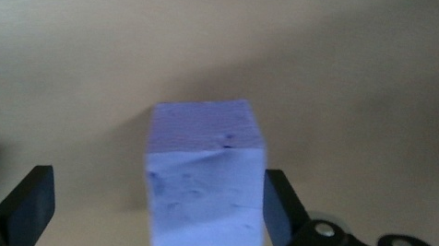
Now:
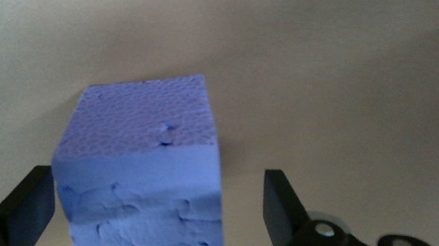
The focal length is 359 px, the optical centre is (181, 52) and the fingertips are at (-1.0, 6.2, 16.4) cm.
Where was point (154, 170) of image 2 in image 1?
[217, 165]
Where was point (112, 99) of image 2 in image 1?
[180, 113]
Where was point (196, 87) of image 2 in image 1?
[243, 108]
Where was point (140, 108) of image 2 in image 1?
[203, 121]
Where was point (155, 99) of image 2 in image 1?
[213, 115]
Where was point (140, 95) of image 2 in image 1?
[201, 112]
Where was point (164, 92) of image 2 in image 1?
[219, 111]
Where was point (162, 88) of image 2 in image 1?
[217, 108]
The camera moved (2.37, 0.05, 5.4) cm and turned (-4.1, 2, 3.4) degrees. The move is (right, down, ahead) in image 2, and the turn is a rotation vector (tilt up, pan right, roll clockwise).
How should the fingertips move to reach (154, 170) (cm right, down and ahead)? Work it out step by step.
Match in image 1: (217, 165)
Lens distortion: small
Corrected for the turn = (217, 165) rotated by (4.1, -2, -3.4) degrees = (210, 135)
Disparity in x = 210 - 154 = 56 px
Pixels from centre = 210 - 181 = 29 px
Depth = (focal length * move right - pixels from centre * move ahead) / disparity = (359 * 2.37 - 29 * 5.4) / 56 = (850.83 - 156.6) / 56 = 694.23 / 56 = 12.4 cm
Right of the camera = (x - centre x) * depth / focal length = (154 - 181) * 12.4 / 359 = -0.9 cm
Down from the camera = (y - centre y) * depth / focal length = (170 - 52) * 12.4 / 359 = 4.1 cm
Offset = (right, down, depth) - fingertips = (-0.9, 4.1, 12.4) - (-1.0, 6.2, 16.4) = (0.1, -2.1, -4.0) cm
Between the fingers? no
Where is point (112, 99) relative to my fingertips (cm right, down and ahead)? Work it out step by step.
Match in image 1: (180, 113)
Lens distortion: small
Corrected for the turn = (180, 113) rotated by (4.1, -2, -3.4) degrees = (170, 87)
Disparity in x = 170 - 112 = 58 px
Pixels from centre = 170 - 181 = -11 px
Depth = (focal length * move right - pixels from centre * move ahead) / disparity = (359 * 2.37 - (-11) * 5.4) / 58 = (850.83 - (-59.4)) / 58 = 910.23 / 58 = 15.7 cm
Right of the camera = (x - centre x) * depth / focal length = (112 - 181) * 15.7 / 359 = -3.0 cm
Down from the camera = (y - centre y) * depth / focal length = (99 - 52) * 15.7 / 359 = 2.1 cm
Offset = (right, down, depth) - fingertips = (-3.0, 2.1, 15.7) - (-1.0, 6.2, 16.4) = (-2.0, -4.1, -0.7) cm
Between the fingers? no
